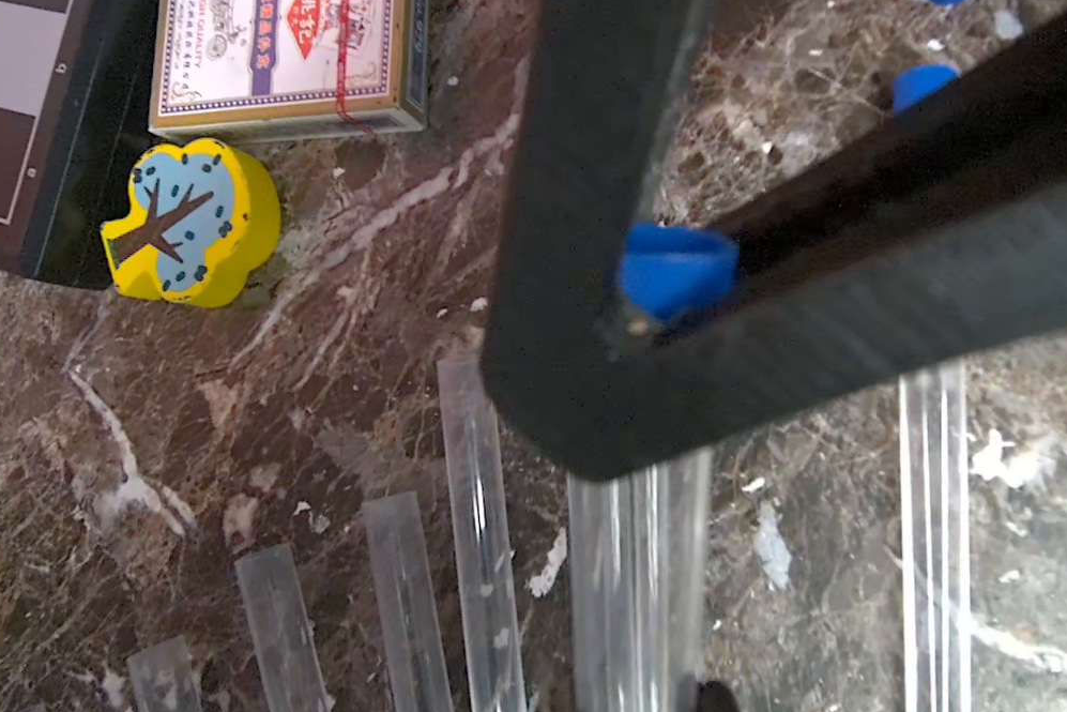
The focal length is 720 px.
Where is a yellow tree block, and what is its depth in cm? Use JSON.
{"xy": [198, 229], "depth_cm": 22.4}
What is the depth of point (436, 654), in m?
0.205
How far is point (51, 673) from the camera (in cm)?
23.7
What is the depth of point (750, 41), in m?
0.205
